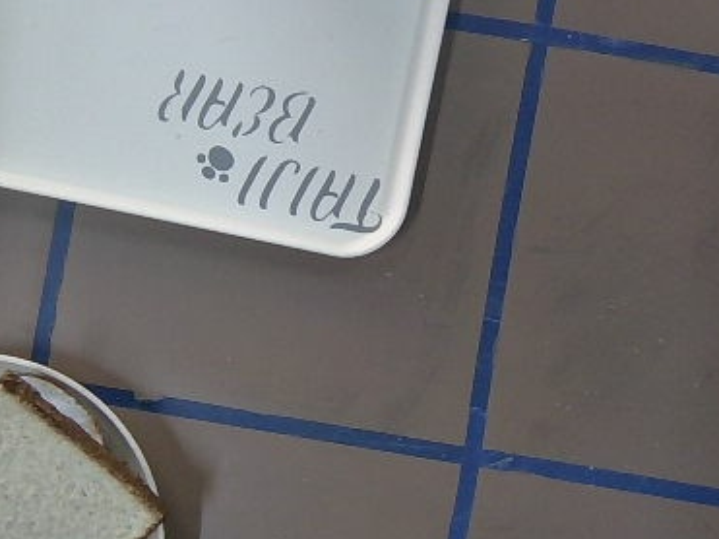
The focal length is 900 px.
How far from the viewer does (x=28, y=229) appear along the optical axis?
50.4cm

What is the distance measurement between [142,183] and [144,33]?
8.3cm

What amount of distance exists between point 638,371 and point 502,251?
101 millimetres

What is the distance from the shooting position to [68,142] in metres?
0.504

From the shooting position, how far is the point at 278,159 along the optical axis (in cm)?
50.4

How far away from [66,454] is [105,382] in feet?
0.198

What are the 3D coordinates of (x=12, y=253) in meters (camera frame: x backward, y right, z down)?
(-0.504, -0.193, -0.009)

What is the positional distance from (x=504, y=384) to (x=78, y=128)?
276 millimetres

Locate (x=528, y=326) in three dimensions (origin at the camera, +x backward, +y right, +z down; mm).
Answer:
(-502, 94, 32)

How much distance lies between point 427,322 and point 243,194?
125 mm

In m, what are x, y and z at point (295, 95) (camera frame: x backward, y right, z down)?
(-0.506, -0.035, -0.096)

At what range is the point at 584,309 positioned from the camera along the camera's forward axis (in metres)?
0.503

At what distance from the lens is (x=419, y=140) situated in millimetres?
498

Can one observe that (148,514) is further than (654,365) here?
No

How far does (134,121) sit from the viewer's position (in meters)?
0.504

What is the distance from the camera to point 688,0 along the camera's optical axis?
0.511 metres

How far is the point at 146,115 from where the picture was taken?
1.655 ft

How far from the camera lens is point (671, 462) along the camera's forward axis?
1.635ft

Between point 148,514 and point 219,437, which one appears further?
point 219,437

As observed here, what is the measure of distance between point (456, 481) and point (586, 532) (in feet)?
0.255
